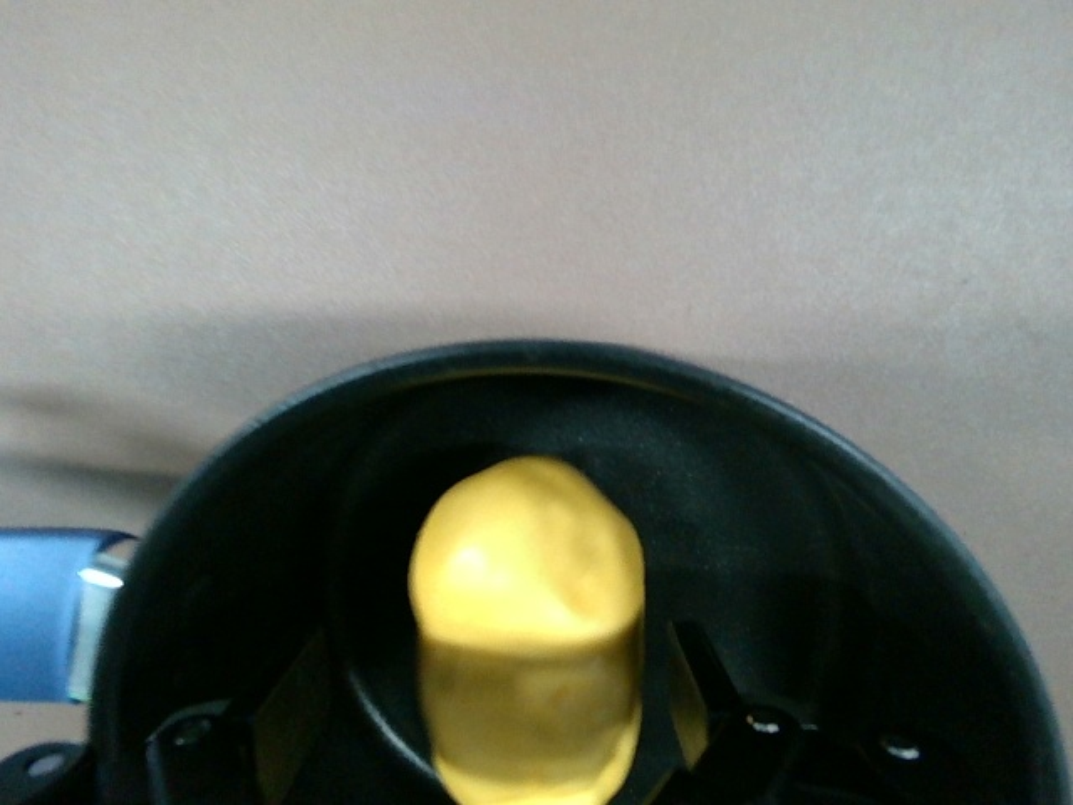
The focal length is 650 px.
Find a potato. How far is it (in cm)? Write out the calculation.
Pixel: (528, 614)
Endpoints: (418, 630), (642, 630)
Size in pixels = 642 - 418 = 224 px
Physical size: about 4.9 cm
Depth = focal length * physical size / size in pixels = 650 * 4.9 / 224 = 14.2 cm
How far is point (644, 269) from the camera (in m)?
0.171
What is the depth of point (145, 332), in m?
0.194
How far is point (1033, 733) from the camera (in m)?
0.096
